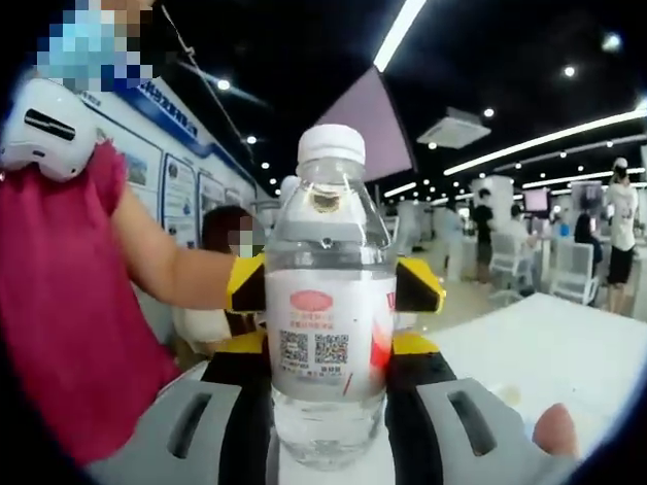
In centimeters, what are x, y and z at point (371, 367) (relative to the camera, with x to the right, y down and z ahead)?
(1.7, 4.6, 7.0)

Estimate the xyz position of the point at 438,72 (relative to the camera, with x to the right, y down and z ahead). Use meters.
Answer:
(1.320, -1.961, 1.687)

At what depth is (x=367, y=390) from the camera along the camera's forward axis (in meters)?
0.070

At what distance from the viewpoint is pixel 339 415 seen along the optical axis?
0.067m

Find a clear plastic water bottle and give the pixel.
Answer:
(329, 305)

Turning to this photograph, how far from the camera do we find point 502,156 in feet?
10.704

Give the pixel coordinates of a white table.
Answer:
(539, 351)

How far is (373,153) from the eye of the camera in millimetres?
636

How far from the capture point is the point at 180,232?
190.5cm

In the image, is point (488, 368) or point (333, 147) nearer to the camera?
point (333, 147)

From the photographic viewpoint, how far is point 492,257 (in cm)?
227.6

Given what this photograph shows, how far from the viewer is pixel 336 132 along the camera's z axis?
7.5 cm

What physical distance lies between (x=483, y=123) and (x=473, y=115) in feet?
0.769

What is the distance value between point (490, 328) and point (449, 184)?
479.1 cm

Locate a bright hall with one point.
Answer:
[570,222]

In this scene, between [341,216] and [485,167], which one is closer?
[341,216]

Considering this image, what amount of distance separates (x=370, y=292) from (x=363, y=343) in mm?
18

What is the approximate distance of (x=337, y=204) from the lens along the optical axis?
0.072 meters

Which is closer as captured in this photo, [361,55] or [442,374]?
[442,374]

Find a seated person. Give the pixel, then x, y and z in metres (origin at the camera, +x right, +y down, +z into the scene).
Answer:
[199,324], at (-0.371, 0.247, 0.545)

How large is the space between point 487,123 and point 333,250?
148.70 inches
